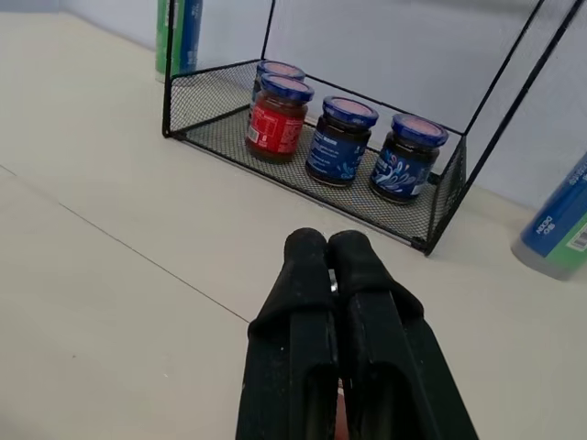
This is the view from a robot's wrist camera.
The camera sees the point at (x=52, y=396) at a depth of 16.5 centimetres.
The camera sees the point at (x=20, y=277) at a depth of 21.2 centimetres.
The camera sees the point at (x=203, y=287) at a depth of 24.0 centimetres.
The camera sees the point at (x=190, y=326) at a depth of 21.4 centimetres.
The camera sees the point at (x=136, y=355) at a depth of 19.1 centimetres.
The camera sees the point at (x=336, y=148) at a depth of 36.9 centimetres.
